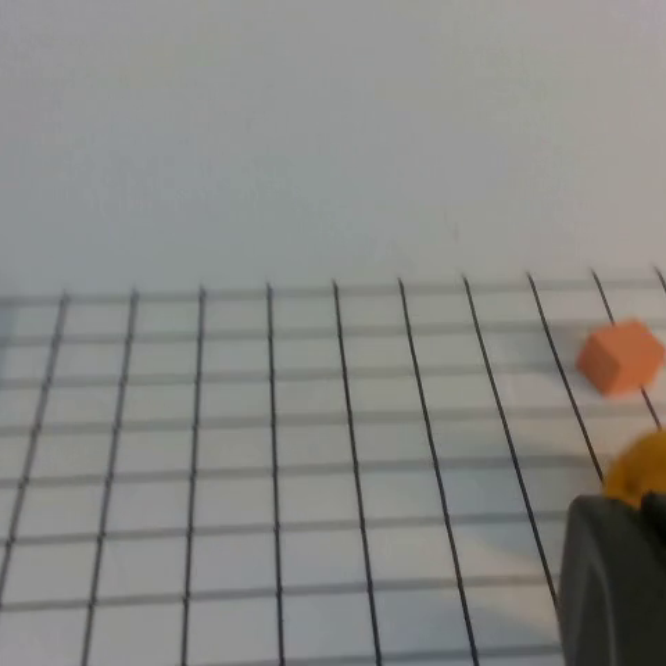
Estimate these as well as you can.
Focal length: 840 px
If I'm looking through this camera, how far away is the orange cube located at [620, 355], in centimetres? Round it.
Approx. 56 centimetres.

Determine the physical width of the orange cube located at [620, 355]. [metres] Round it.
Approx. 0.05 metres.

